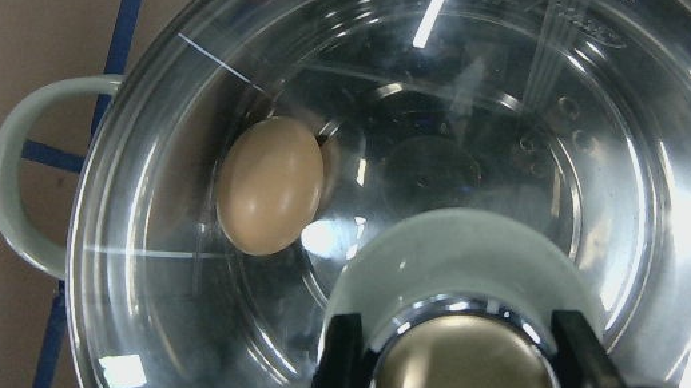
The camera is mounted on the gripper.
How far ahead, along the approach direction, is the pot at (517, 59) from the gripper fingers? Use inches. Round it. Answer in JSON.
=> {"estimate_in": 5}
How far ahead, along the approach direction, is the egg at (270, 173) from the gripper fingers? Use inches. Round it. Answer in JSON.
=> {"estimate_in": 4}
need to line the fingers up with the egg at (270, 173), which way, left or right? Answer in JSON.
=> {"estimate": "left"}
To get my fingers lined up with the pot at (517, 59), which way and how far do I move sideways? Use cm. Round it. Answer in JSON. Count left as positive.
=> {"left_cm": -3}
